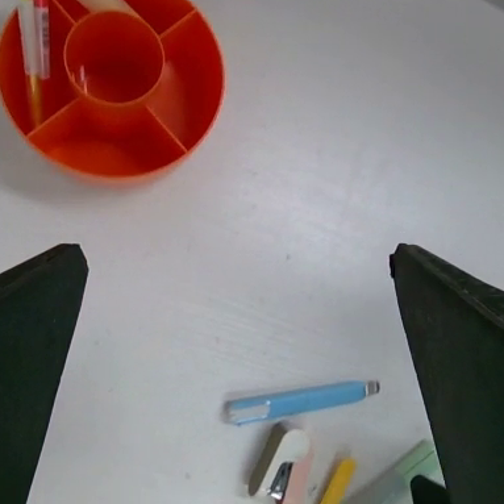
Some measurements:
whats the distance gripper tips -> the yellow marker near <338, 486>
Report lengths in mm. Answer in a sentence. The gap from the gripper tips to the yellow marker near <338, 486> is around 378 mm.
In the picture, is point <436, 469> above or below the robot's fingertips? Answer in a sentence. Point <436, 469> appears below the robot's fingertips in the picture.
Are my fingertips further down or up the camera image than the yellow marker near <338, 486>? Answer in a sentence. The fingertips are further up in the camera image.
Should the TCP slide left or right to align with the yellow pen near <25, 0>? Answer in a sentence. Measured against the claw, the yellow pen near <25, 0> lies left.
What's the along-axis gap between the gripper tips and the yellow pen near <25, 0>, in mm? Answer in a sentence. The yellow pen near <25, 0> lies ahead of the gripper tips, along the gripper axis, by 221 mm.
